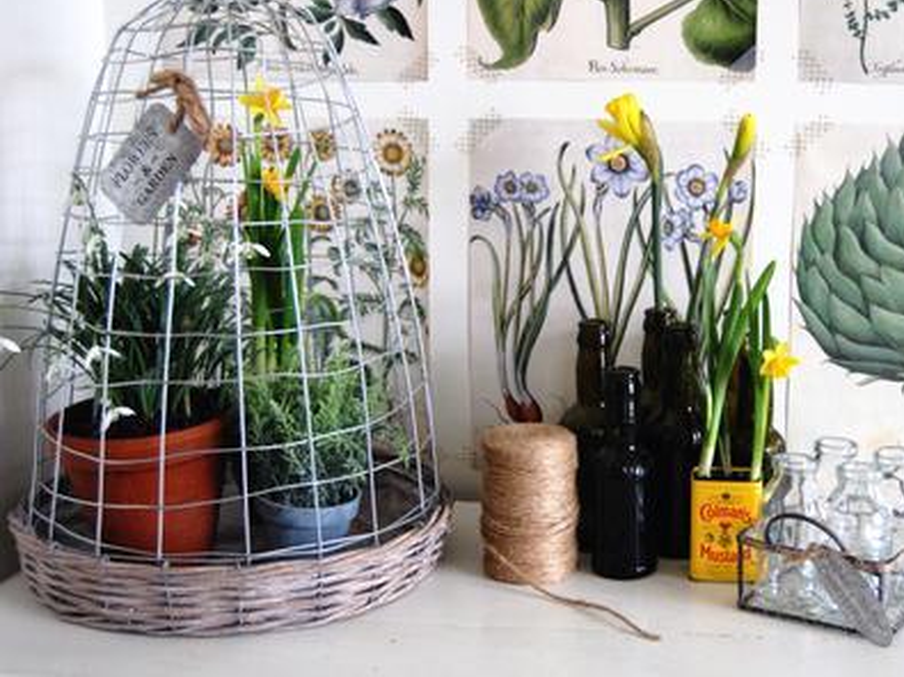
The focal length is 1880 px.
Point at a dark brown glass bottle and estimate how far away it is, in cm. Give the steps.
Pixel: (676, 440)
Edge pixels: (671, 556), (683, 323)
Size in pixels = √((683 − 671)² + (556 − 323)²) = 233 px
True size ≈ 18.8 cm
Distance from the camera = focal length × true size / size in pixels = 1880 × 18.8 / 233 = 151.7 cm
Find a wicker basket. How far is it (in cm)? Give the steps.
Pixel: (225, 586)
Edge pixels: (33, 591), (435, 563)
Size in pixels = √((435 − 33)² + (591 − 563)²) = 403 px
True size ≈ 29.5 cm
Distance from the camera = focal length × true size / size in pixels = 1880 × 29.5 / 403 = 137.6 cm
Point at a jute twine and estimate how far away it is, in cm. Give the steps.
Pixel: (534, 513)
Edge pixels: (506, 426), (564, 604)
Size in pixels = √((564 − 506)² + (604 − 426)²) = 187 px
True size ≈ 14.5 cm
Distance from the camera = focal length × true size / size in pixels = 1880 × 14.5 / 187 = 145.8 cm
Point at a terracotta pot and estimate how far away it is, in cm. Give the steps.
Pixel: (143, 486)
Edge pixels: (62, 467), (216, 499)
Size in pixels = √((216 − 62)² + (499 − 467)²) = 157 px
True size ≈ 11.6 cm
Distance from the camera = focal length × true size / size in pixels = 1880 × 11.6 / 157 = 138.9 cm
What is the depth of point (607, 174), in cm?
162.4
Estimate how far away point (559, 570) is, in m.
1.461
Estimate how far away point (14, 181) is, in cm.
154.5
